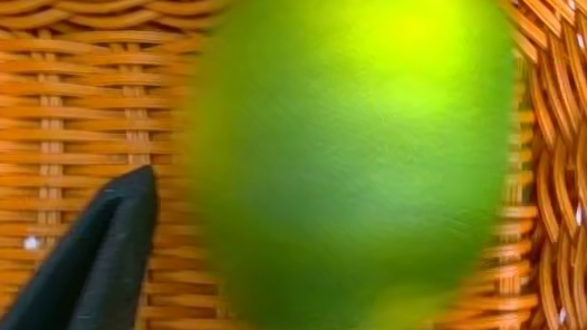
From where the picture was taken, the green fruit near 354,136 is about 135 millimetres away.
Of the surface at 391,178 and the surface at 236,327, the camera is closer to the surface at 391,178.
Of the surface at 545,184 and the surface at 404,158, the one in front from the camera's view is the surface at 404,158.
